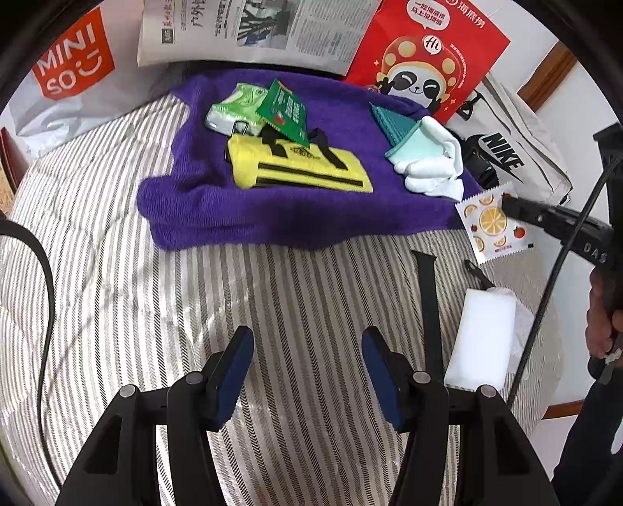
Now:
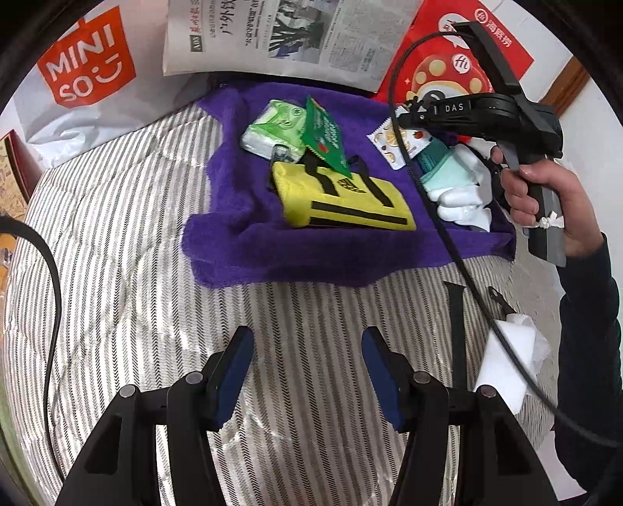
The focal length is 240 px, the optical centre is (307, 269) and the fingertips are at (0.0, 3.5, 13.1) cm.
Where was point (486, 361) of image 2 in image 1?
[463, 334]
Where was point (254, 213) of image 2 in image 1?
[207, 176]
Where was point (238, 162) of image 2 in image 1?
[199, 137]
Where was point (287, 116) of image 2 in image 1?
[250, 97]
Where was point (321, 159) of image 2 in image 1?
[277, 130]
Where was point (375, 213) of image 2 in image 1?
[327, 174]
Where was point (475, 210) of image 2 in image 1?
[446, 182]
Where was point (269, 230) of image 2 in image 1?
[217, 189]
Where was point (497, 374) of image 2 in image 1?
[476, 347]
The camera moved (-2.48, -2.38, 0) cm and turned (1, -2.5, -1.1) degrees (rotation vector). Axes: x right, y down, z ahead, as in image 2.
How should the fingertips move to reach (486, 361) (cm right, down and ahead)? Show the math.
In image 1: (463, 334)
Lens distortion: too large to triangulate
Depth by eye ≈ 14.8 cm
Right of the camera ≈ 14.9 cm
Down from the camera ≈ 7.7 cm
From the fingertips = (right, down, depth) - fingertips = (14.9, 7.7, 14.8) - (0.0, 3.5, 13.1) = (14.9, 4.2, 1.7) cm
Between the fingers? no
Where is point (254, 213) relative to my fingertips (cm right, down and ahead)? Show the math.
In image 1: (207, 176)
Lens distortion: too large to triangulate
Depth by eye ≈ 13.5 cm
Right of the camera ≈ -3.1 cm
Down from the camera ≈ -3.3 cm
From the fingertips = (right, down, depth) - fingertips = (-3.1, -3.3, 13.5) - (0.0, 3.5, 13.1) = (-3.1, -6.8, 0.4) cm
Between the fingers? no
